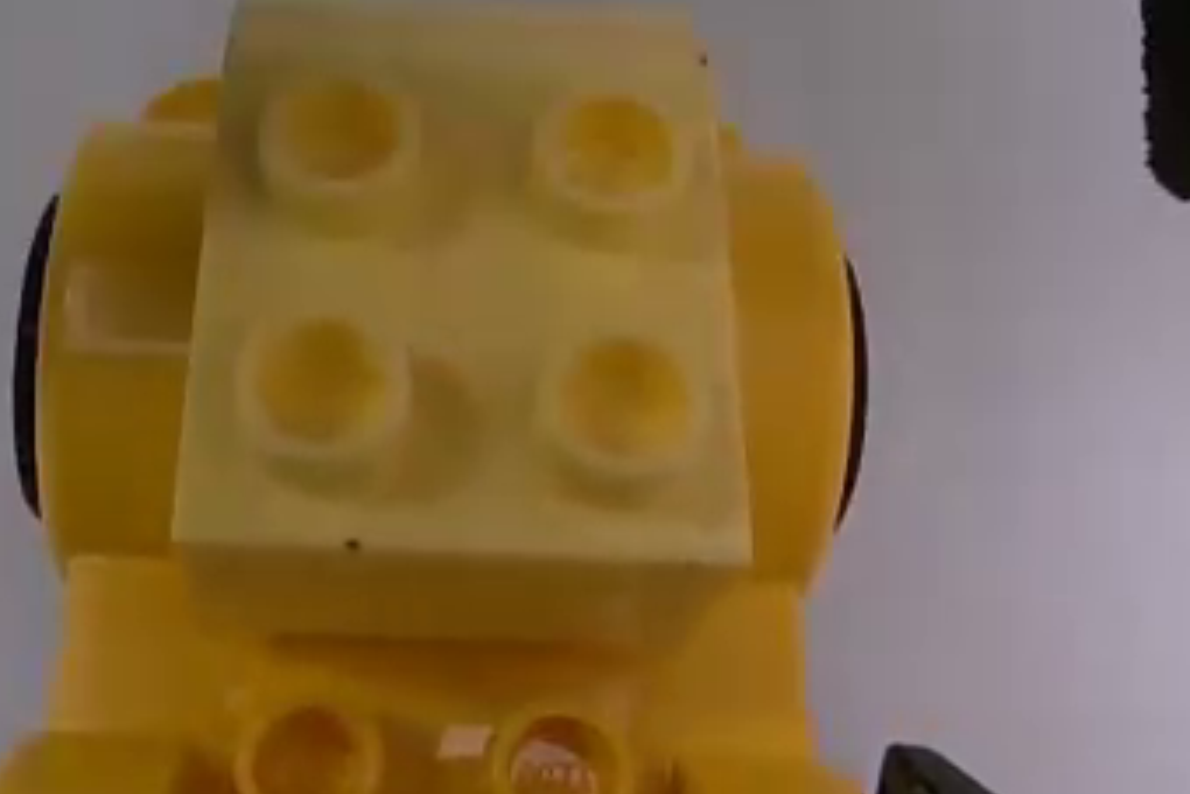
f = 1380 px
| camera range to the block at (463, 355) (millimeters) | 79 |
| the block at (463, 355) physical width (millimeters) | 32 |
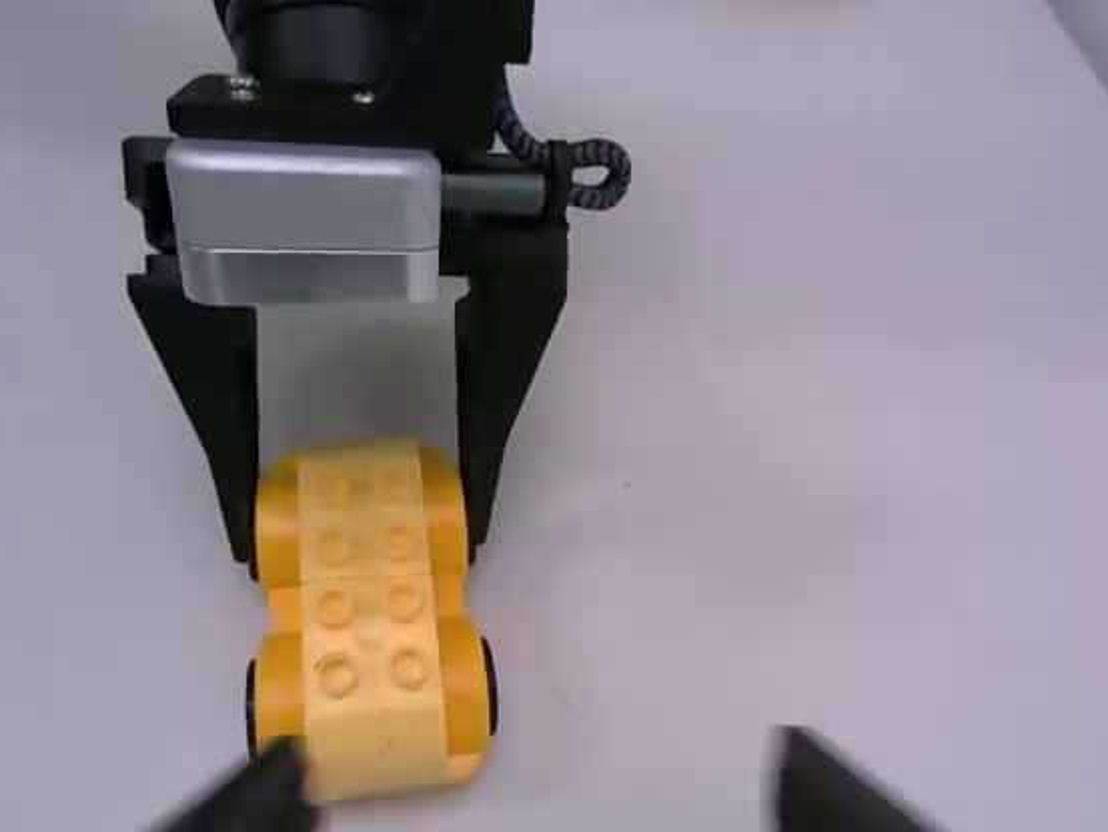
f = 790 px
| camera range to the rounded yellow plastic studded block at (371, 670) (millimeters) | 183 |
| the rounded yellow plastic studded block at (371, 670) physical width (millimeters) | 49 |
